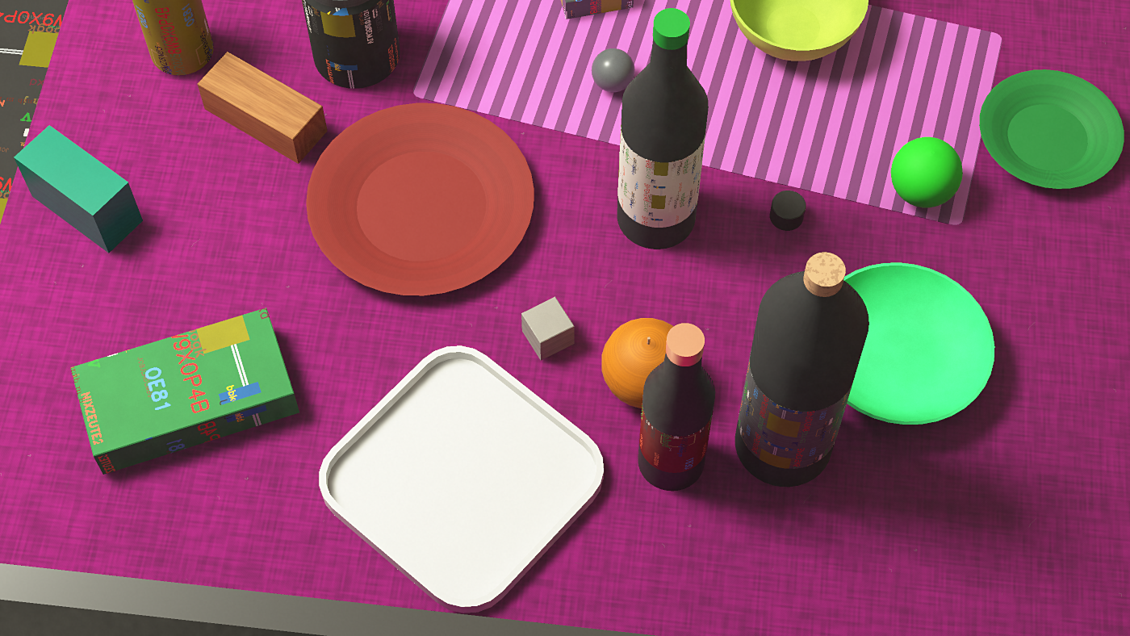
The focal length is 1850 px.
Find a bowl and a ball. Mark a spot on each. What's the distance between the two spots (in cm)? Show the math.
Bowl: pixel (918, 345), depth ≈ 171.7 cm
Ball: pixel (927, 172), depth ≈ 173.9 cm
Gap in the image plane ≈ 16.3 cm
Depth gap = 173.9 - 171.7 = 2.2 cm
Straight-line distance = √(gap in the image plane² + depth gap²) = √(16.3² + 2.2²) = 16.4 cm
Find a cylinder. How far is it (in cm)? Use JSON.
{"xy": [787, 210], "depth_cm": 176.6}
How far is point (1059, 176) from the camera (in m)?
1.798
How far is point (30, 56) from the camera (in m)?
2.940
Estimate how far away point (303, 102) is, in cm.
180.0
